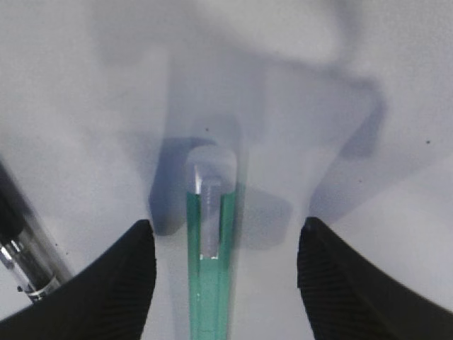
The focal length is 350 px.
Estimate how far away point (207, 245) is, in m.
0.113
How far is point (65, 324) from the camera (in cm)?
6.4
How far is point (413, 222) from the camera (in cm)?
12.6
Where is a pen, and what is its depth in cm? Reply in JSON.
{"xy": [211, 166], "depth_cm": 10.2}
